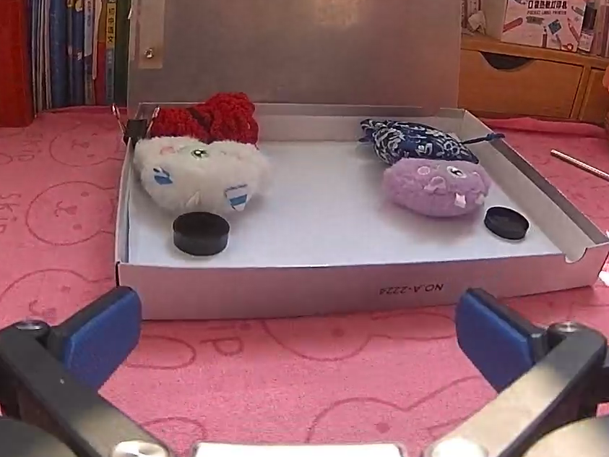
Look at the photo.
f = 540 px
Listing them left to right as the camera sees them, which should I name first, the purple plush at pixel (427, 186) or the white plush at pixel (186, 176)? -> the white plush
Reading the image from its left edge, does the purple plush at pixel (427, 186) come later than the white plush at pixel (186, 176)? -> yes
